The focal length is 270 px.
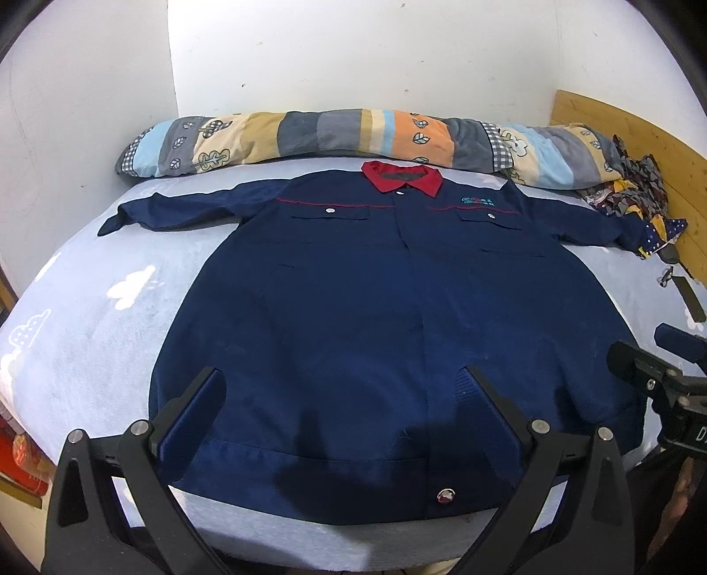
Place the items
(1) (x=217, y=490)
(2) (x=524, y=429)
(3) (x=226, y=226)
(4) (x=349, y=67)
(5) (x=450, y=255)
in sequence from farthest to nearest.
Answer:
(4) (x=349, y=67) → (3) (x=226, y=226) → (5) (x=450, y=255) → (1) (x=217, y=490) → (2) (x=524, y=429)

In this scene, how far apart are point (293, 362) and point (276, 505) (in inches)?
4.41

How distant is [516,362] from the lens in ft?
0.663

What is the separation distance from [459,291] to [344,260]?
0.428 ft

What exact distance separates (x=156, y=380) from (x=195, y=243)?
25.8cm

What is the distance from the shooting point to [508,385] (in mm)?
188

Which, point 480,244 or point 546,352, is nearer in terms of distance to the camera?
point 546,352

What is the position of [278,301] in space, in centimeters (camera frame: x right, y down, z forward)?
(-5.9, 1.0, 25.7)

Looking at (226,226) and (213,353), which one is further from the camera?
(226,226)

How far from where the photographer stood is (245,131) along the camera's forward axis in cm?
61.5

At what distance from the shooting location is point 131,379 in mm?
198

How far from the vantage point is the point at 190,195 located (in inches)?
20.56

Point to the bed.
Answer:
(88, 319)

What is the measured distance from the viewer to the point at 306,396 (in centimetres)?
19.1

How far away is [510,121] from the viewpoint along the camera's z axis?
92.8cm

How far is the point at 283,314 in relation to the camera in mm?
246

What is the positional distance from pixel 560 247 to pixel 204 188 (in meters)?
0.737

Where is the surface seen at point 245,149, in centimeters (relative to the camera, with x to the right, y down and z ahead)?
(-25.5, -38.1, 63.4)
